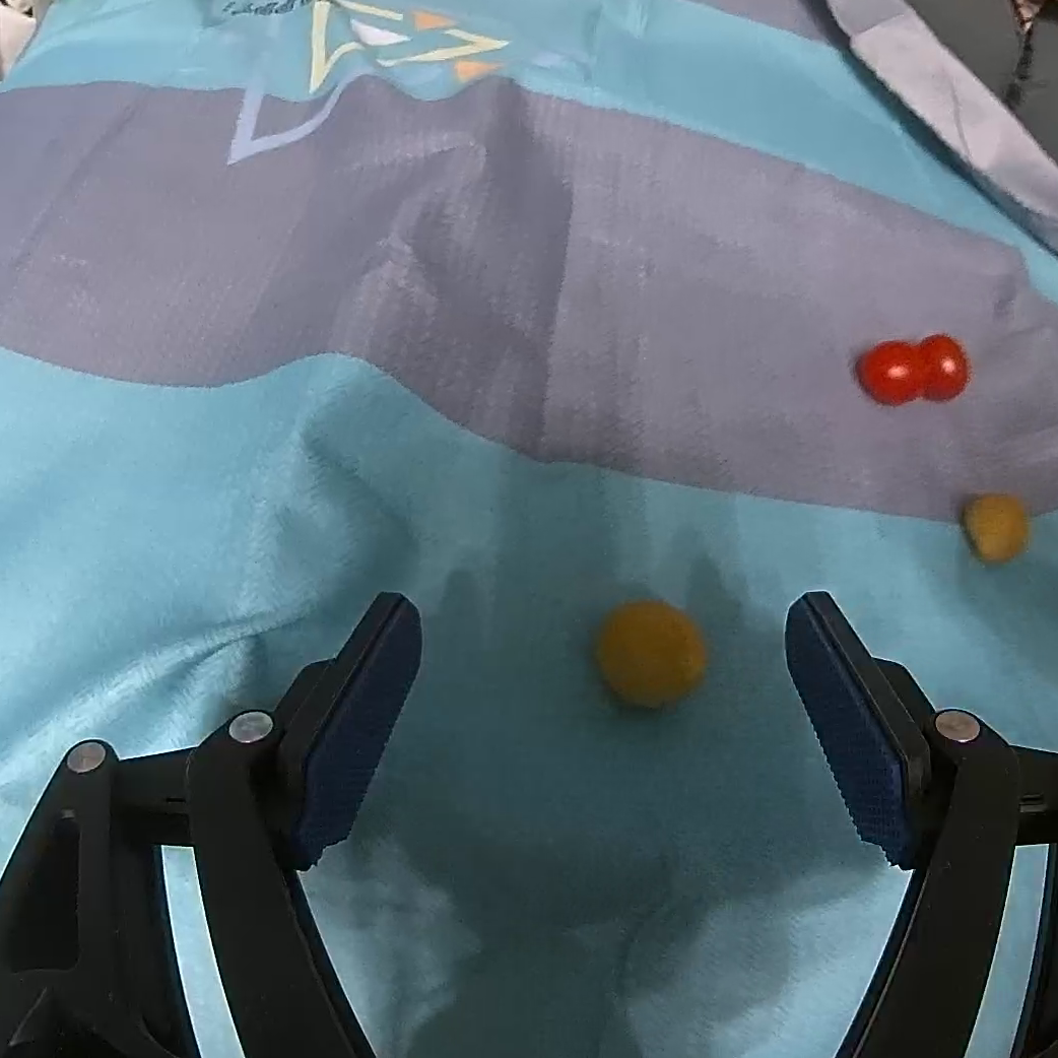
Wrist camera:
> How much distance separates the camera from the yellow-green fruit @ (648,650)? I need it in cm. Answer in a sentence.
The camera sees the yellow-green fruit @ (648,650) at a depth of 14.2 centimetres.
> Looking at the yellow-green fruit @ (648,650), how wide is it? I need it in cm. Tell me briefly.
In reality, the yellow-green fruit @ (648,650) is 2.6 centimetres wide.
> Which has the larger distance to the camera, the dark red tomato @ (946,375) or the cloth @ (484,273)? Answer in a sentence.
From the camera's viewpoint, the farther of the dark red tomato @ (946,375) and the cloth @ (484,273) is the dark red tomato.
